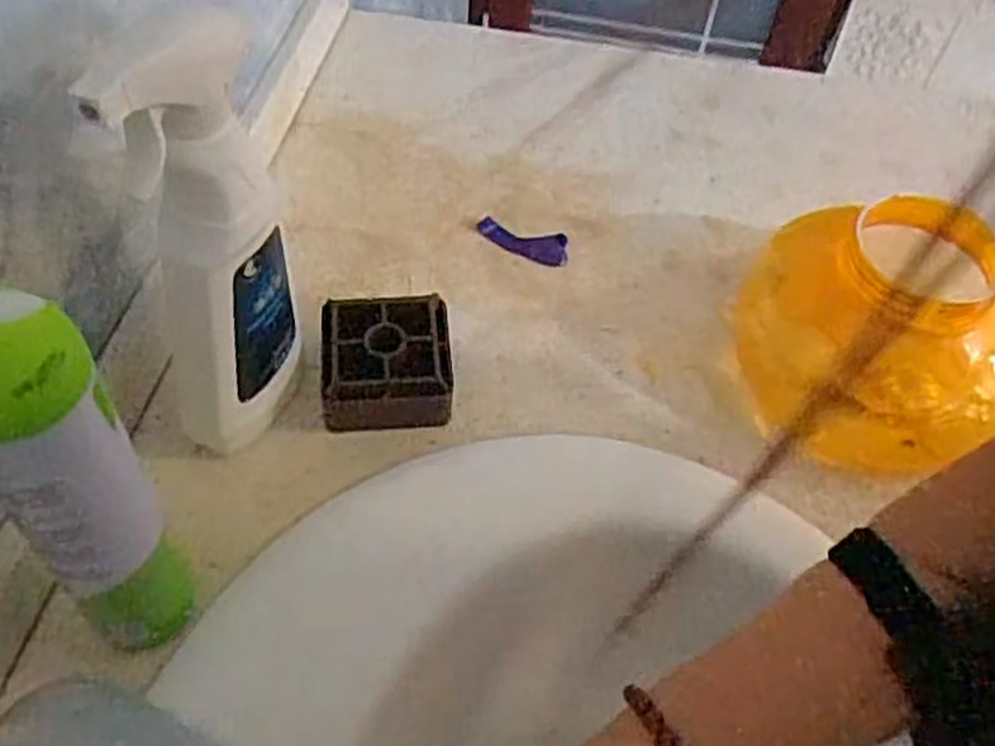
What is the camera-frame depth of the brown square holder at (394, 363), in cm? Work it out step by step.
Edges: (386, 297), (386, 430)
Real size across the view ≈ 8.3 cm
Size in the image = 430 − 297 = 133 px
Focal length ≈ 900 px
Depth = focal length × real size / size in the image = 900 × 8.3 / 133 = 56.2 cm
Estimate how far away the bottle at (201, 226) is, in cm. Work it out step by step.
Edges: (148, 13), (237, 451)
Real size across the view ≈ 23.5 cm
Size in the image = √((237 − 148)² + (451 − 13)²) = 447 px
Depth = focal length × real size / size in the image = 900 × 23.5 / 447 = 47.3 cm
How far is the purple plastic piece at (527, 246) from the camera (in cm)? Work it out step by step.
Edges: (476, 232), (568, 253)
Real size across the view ≈ 7.0 cm
Size in the image = √((568 − 476)² + (253 − 232)²) = 94 px
Depth = focal length × real size / size in the image = 900 × 7.0 / 94 = 67.0 cm
